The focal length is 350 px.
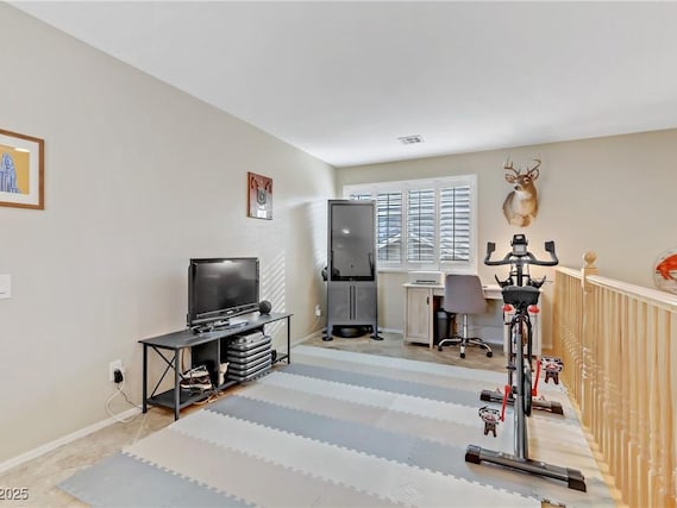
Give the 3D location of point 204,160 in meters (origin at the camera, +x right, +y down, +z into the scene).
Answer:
(-1.21, -0.85, 3.16)

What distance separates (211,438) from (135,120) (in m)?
2.27

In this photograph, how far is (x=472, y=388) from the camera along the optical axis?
3011 millimetres

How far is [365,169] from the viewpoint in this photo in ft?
17.7

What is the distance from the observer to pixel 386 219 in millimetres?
5255

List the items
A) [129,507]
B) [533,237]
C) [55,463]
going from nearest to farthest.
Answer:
[129,507] → [55,463] → [533,237]

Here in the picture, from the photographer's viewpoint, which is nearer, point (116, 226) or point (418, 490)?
point (418, 490)

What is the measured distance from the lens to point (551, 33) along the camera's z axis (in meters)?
2.10

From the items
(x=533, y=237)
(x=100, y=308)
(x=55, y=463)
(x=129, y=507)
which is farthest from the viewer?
(x=533, y=237)

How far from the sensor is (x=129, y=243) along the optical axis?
2528 millimetres

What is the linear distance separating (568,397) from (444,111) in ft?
8.88

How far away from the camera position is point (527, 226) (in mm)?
4330

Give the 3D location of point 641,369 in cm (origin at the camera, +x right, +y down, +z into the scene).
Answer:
(127, 48, 145)

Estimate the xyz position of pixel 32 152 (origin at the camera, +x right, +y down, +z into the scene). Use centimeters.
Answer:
(-175, -58, 202)

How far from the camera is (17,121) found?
1.96 metres

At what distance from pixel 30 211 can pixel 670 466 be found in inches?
127

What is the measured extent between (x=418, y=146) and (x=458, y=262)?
5.38ft

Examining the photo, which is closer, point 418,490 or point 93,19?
point 418,490

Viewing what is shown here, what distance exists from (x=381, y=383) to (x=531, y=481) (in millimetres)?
1450

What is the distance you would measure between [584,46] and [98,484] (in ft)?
12.3

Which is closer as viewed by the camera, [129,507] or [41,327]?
[129,507]

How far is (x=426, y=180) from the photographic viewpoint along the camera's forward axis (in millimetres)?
4950

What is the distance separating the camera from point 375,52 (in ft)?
7.64
